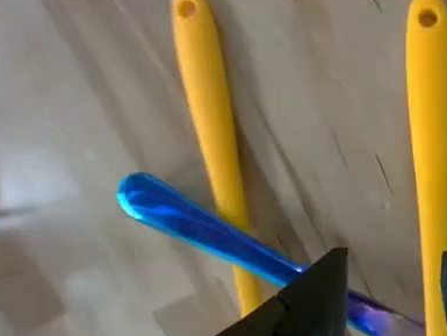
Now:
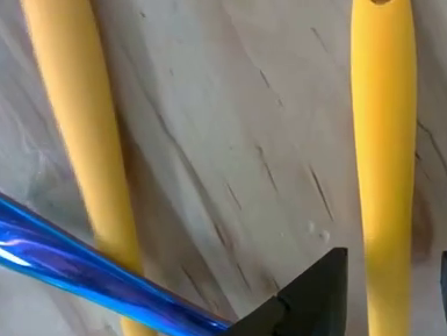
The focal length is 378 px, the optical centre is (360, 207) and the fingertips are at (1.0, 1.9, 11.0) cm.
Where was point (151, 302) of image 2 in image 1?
[256, 256]
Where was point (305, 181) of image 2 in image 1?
[370, 162]
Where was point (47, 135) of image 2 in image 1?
[184, 133]
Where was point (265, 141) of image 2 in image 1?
[340, 132]
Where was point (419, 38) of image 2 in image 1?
out of view
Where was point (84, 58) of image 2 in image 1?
[216, 77]
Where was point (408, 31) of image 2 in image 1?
out of view
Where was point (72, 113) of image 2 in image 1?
[204, 116]
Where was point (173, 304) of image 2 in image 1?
[270, 258]
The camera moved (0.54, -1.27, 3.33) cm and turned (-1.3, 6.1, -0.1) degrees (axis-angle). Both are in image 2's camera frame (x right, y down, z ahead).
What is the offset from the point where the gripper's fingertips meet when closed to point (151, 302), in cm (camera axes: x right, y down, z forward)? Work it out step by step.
Match in image 1: (256, 256)
Lens distortion: small
Corrected for the turn = (256, 256) rotated by (1.3, -6.1, 0.1) degrees = (212, 249)
Shift in x = 212 - 151 = 61 px
Pixels from centre = 212 - 360 = -148 px
Depth = (focal length * move right - pixels from centre * move ahead) / shift = (378 * 0.54 - (-148) * 3.33) / 61 = (204.12 - (-492.84)) / 61 = 696.96 / 61 = 11.4 cm
Right of the camera = (x - centre x) * depth / focal length = (151 - 360) * 11.4 / 378 = -6.3 cm
Down from the camera = (y - centre y) * depth / focal length = (302 - 207) * 11.4 / 378 = 2.9 cm
From the fingertips = (right, down, depth) - fingertips = (-6.3, 2.9, 11.4) - (1.0, 1.9, 11.0) = (-7.3, 1.0, 0.4) cm
Between the fingers? no
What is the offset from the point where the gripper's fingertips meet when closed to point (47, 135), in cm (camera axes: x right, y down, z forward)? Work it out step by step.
Match in image 1: (184, 133)
Lens distortion: small
Corrected for the turn = (184, 133) rotated by (1.3, -6.1, 0.1) degrees = (131, 119)
Shift in x = 131 - 47 = 84 px
Pixels from centre = 131 - 360 = -229 px
Depth = (focal length * move right - pixels from centre * move ahead) / shift = (378 * 0.54 - (-229) * 3.33) / 84 = (204.12 - (-762.57)) / 84 = 966.69 / 84 = 11.5 cm
Right of the camera ≈ -9.7 cm
Down from the camera ≈ -2.2 cm
From the fingertips = (right, down, depth) - fingertips = (-9.7, -2.2, 11.5) - (1.0, 1.9, 11.0) = (-10.7, -4.1, 0.5) cm
Between the fingers? no
